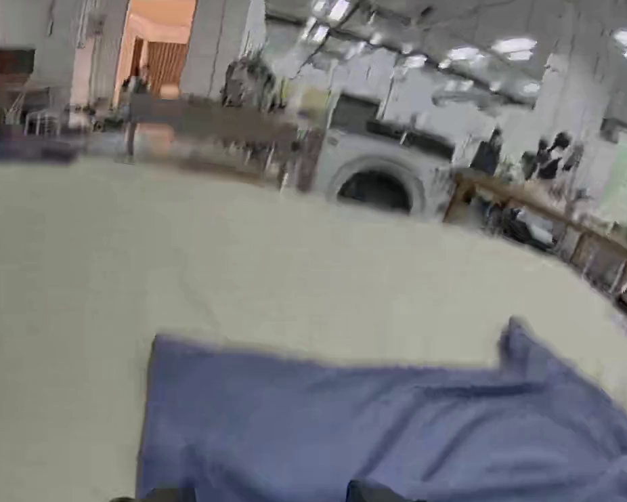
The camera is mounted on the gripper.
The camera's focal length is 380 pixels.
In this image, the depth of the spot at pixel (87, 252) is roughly 467 mm.
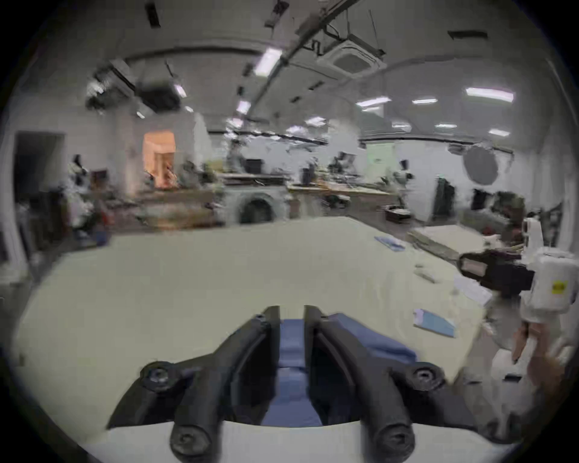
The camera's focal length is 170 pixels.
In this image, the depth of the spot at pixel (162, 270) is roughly 524 mm.
